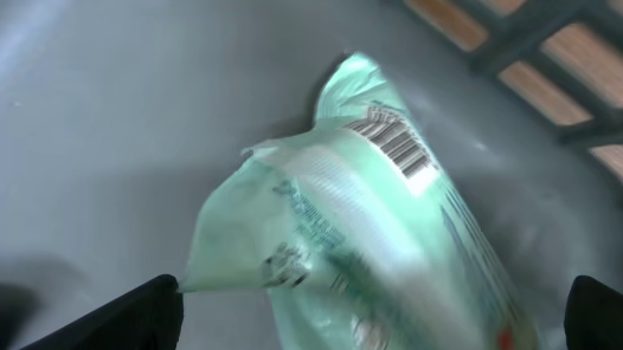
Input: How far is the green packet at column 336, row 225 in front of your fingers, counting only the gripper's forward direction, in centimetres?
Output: 2.8 centimetres.
